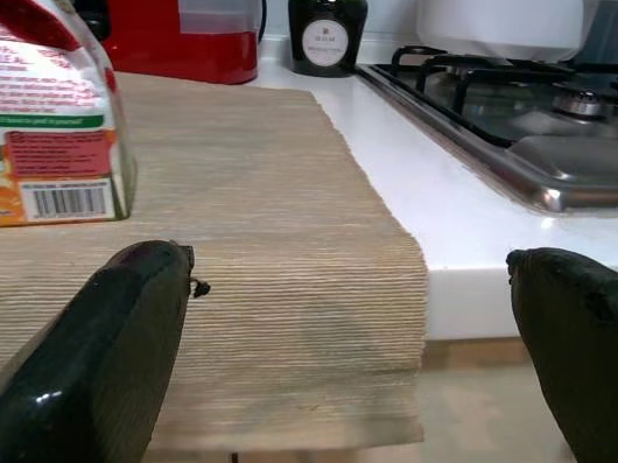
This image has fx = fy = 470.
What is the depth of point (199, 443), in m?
0.184
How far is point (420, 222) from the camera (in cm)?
21.6
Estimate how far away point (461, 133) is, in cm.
32.4
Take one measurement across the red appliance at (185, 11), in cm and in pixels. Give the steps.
Real size ≈ 14.7 cm
Edges: (110, 11), (255, 11)
Size in pixels = 255 - 110 = 145 px
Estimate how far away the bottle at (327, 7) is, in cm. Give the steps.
Real size ≈ 9.4 cm
Edges: (288, 7), (366, 7)
Size in pixels = 366 - 288 = 78 px
Depth = focal length * real size / size in pixels = 470 * 9.4 / 78 = 56.6 cm
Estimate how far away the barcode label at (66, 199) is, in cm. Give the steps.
Real size ≈ 1.5 cm
Edges: (66, 182), (68, 220)
Size in pixels = sqrt((68 - 66)^2 + (220 - 182)^2) = 38 px
Depth = focal length * real size / size in pixels = 470 * 1.5 / 38 = 18.6 cm
